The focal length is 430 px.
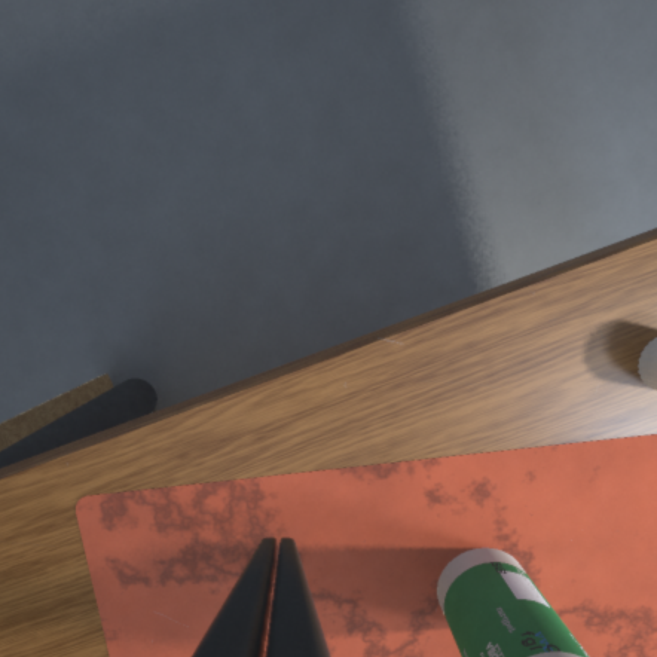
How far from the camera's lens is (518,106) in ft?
2.932

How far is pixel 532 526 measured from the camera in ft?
0.946

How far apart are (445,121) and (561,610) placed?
84.8 centimetres

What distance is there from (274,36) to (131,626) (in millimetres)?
949

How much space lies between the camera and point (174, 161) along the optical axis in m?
0.866

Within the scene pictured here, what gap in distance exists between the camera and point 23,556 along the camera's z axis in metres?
0.271

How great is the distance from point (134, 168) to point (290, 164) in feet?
1.012

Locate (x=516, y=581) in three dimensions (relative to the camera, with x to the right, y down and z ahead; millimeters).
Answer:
(115, 156, 256)

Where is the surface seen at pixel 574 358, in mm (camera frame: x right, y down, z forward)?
(155, 20, 277)

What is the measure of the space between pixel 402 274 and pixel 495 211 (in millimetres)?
226

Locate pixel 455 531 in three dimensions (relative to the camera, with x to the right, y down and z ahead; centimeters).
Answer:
(8.6, 13.9, 28.6)

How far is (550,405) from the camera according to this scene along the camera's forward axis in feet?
0.918

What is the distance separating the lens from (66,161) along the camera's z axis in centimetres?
85.4

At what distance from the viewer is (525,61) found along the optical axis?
2.905 feet

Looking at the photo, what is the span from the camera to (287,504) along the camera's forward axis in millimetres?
277

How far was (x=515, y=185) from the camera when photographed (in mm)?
910

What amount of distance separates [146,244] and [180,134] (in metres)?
0.223

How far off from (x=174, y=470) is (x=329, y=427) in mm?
105
